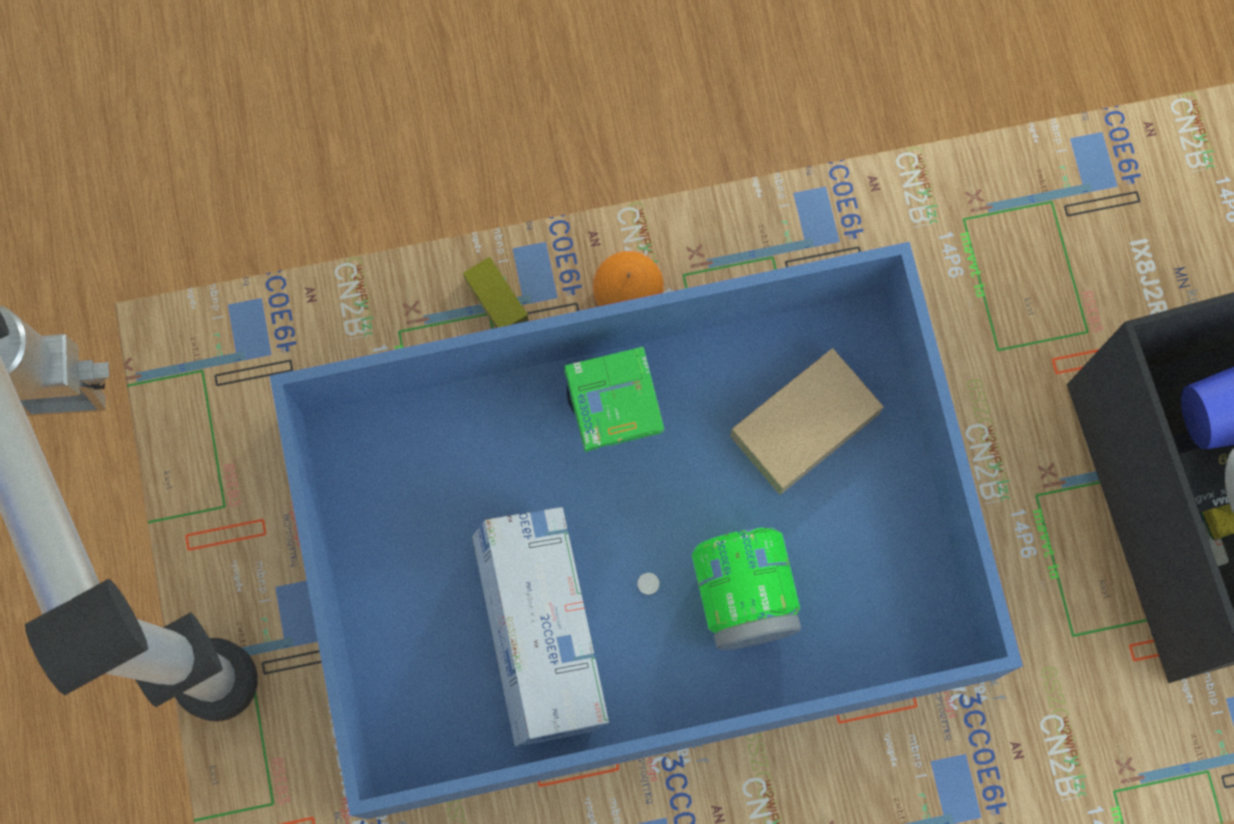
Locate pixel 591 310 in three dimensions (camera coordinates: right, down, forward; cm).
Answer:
(-2.3, -9.3, 176.8)

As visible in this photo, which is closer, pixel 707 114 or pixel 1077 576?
pixel 1077 576

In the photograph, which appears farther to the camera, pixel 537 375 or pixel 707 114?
pixel 707 114

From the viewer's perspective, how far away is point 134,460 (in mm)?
2661

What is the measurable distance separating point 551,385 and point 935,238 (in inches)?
16.03

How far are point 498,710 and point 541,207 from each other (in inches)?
43.51

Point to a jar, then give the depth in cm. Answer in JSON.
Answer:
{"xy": [747, 588], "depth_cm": 174.0}

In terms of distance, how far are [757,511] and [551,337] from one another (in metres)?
0.260

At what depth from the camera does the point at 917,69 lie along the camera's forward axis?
2.796 m

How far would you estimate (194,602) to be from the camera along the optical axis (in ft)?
5.989

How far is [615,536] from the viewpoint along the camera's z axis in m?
1.837

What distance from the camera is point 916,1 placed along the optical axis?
2.821 m

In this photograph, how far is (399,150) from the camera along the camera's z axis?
2767mm

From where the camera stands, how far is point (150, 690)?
5.230 ft

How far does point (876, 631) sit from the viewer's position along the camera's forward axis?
1.817 metres

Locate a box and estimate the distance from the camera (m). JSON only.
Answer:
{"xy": [539, 626], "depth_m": 1.742}

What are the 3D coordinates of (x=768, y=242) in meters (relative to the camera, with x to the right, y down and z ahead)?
(0.150, -0.167, 1.909)

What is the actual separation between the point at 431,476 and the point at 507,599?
0.173 metres

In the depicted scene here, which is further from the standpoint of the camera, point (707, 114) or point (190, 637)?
point (707, 114)
